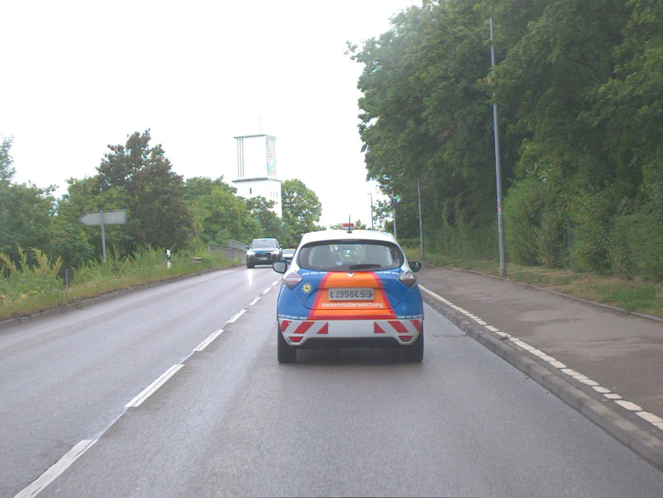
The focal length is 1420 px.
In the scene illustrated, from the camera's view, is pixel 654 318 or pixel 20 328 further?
pixel 20 328

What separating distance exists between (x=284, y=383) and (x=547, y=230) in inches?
1050

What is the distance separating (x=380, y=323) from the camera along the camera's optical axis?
50.5ft

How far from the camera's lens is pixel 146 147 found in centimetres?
6480

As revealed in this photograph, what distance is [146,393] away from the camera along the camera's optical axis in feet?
44.4

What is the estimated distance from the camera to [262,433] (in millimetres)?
10804

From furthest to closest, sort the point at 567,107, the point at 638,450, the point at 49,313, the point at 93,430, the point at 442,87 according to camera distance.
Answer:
the point at 442,87, the point at 567,107, the point at 49,313, the point at 93,430, the point at 638,450

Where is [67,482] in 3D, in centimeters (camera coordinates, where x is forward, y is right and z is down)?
(876, -162, 143)

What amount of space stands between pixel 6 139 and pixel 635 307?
3782cm

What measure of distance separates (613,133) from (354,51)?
27.3m

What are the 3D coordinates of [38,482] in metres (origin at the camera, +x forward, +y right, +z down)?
(8.71, -1.79, 1.41)

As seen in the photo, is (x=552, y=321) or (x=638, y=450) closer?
(x=638, y=450)

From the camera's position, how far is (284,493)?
328 inches

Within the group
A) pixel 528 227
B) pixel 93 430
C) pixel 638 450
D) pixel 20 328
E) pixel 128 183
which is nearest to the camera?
pixel 638 450

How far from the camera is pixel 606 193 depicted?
35.1 meters

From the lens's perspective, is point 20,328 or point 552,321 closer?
point 552,321

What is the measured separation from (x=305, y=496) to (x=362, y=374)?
7188 millimetres

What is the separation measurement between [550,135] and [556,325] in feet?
67.6

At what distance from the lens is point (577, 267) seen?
36.5m

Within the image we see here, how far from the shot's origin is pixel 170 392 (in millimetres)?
13661

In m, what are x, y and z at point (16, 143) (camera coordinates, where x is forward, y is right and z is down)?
(54.89, -12.15, -4.02)

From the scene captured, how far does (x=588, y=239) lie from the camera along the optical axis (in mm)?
32588

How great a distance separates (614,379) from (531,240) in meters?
30.3
